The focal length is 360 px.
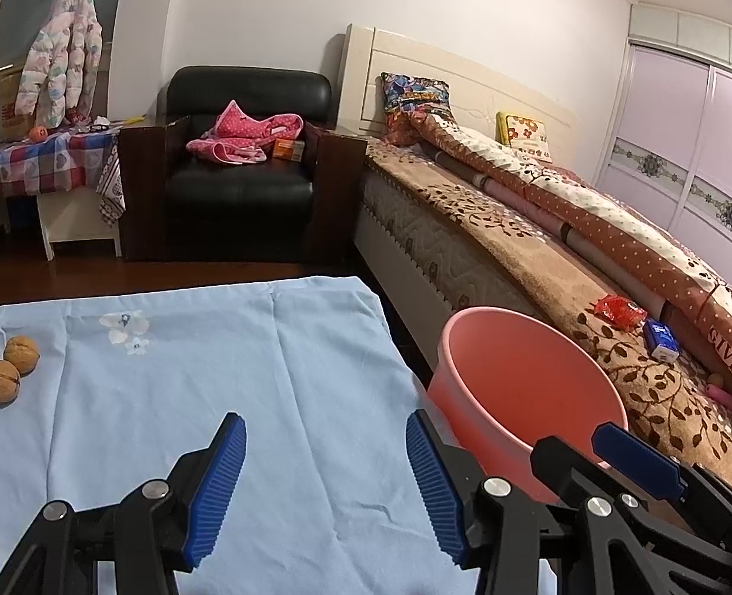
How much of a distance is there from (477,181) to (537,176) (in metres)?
0.243

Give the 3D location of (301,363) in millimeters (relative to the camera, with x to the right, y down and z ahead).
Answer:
(-55, 57, 308)

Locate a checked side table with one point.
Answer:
(9, 177)

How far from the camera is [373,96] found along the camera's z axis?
1663 mm

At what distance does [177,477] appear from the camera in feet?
0.242

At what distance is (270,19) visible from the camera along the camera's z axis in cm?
139.9

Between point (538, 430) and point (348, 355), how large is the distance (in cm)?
28.2

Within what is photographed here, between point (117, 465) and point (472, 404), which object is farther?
point (472, 404)

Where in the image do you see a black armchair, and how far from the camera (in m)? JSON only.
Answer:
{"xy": [244, 165], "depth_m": 1.276}

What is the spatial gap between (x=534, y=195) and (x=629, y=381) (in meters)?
0.629

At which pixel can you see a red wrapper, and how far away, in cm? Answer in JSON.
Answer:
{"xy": [622, 309], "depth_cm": 48.9}

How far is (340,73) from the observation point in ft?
5.308

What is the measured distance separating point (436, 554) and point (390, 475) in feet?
0.219

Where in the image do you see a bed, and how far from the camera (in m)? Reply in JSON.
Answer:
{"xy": [538, 259], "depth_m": 0.671}

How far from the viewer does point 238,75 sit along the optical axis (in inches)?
55.28

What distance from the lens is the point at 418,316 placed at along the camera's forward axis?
99.7 cm

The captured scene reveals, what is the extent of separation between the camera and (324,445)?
0.244 meters

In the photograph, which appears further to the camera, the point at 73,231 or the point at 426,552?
the point at 73,231

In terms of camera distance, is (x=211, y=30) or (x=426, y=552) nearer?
(x=426, y=552)

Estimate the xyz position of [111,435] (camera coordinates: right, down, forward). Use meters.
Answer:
(-0.177, 0.095, 0.195)

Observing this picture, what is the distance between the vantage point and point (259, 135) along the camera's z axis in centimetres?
138.2
